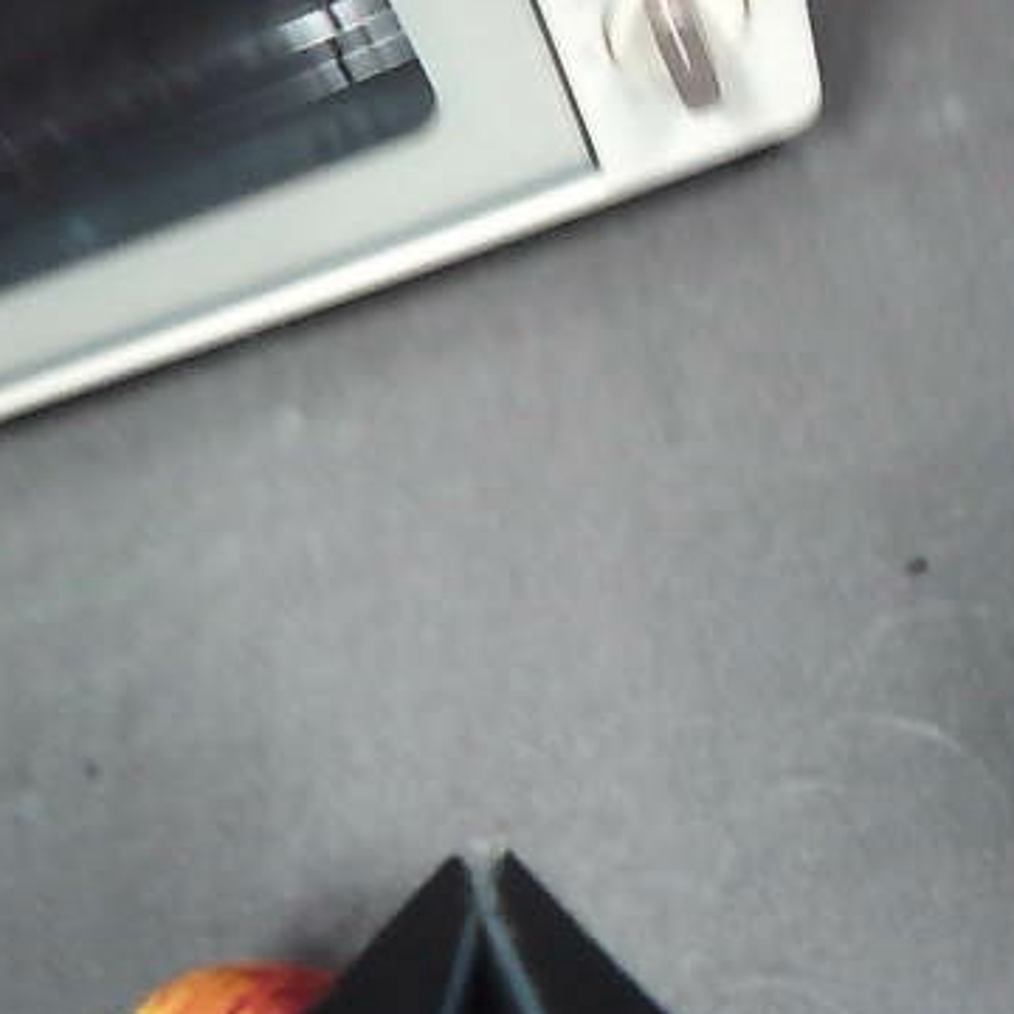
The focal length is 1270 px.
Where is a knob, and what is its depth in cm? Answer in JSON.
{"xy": [674, 18], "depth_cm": 31.8}
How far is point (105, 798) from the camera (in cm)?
38.3
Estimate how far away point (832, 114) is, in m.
0.40
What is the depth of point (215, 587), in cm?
40.1
